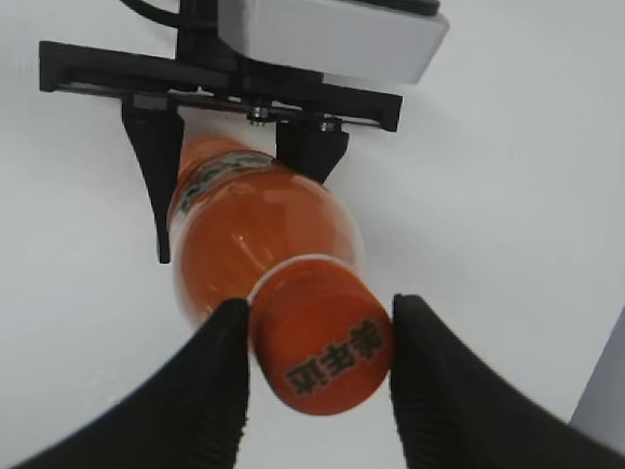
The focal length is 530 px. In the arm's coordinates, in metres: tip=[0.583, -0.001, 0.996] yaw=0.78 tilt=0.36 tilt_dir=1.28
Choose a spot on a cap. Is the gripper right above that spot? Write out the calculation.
Cap: at (321, 338)
Where the gripper would land: (324, 339)
Offset right in the picture ~ -0.006 m
Offset up in the picture ~ 0.007 m
Picture right, in the arm's axes = (cos(yaw), sin(yaw)) = (cos(0.78), sin(0.78)) = (0.711, 0.703)
Picture up, in the arm's axes = (-sin(yaw), cos(yaw)) = (-0.703, 0.711)
Move = offset right * picture right + offset up * picture up = -0.006 * (0.711, 0.703) + 0.007 * (-0.703, 0.711) = (-0.009, 0.001) m
Goal = tip + move = (0.583, -0.001) + (-0.009, 0.001) = (0.574, 0.000) m
Length of the move = sqrt((-0.009)**2 + 0.001**2) = 0.009 m
Lined up (within 0.02 m)? 0.009 < 0.02, so yes
